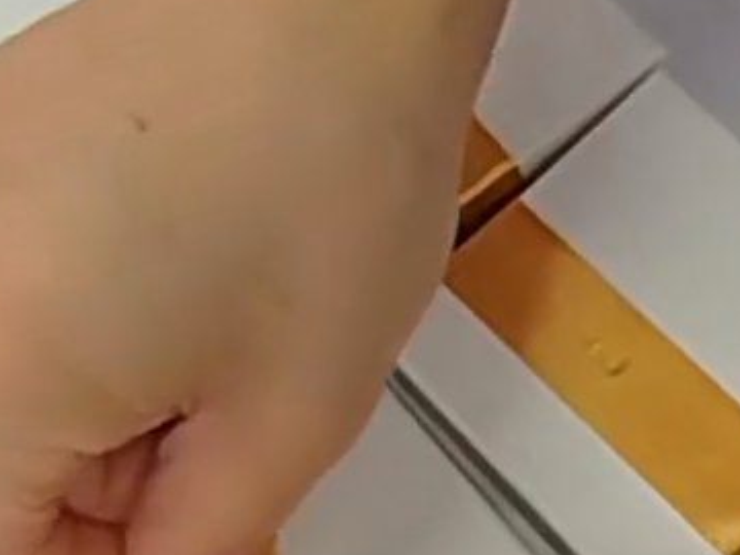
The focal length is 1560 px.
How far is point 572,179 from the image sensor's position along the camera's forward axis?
26.5 cm

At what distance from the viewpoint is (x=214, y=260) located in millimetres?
189

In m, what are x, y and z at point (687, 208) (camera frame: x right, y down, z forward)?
(0.054, -0.012, 0.261)

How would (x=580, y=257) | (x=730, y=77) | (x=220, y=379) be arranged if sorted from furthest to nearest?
(x=730, y=77) > (x=580, y=257) > (x=220, y=379)

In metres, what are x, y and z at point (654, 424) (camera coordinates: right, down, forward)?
(0.046, 0.024, 0.251)

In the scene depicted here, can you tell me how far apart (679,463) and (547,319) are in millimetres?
32

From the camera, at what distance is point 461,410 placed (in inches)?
9.97

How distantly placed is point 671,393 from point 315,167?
0.287ft

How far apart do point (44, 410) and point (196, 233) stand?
0.092 feet

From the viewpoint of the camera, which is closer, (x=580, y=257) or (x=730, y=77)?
(x=580, y=257)

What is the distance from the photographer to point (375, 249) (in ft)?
0.661

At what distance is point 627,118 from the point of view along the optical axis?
26.8 cm

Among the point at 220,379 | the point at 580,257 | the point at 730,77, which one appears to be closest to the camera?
the point at 220,379

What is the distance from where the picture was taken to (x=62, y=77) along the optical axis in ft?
0.658

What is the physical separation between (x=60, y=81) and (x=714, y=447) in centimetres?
11.8

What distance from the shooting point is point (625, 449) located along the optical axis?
0.821 ft

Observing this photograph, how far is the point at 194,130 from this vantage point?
19.0cm

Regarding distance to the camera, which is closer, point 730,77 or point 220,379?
point 220,379

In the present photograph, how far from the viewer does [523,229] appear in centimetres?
26.2

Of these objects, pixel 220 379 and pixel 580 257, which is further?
pixel 580 257

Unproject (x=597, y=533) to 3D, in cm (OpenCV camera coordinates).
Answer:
(3.6, 4.1, 24.6)

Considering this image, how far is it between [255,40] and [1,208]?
3.7 centimetres

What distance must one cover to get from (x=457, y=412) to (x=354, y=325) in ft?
0.178
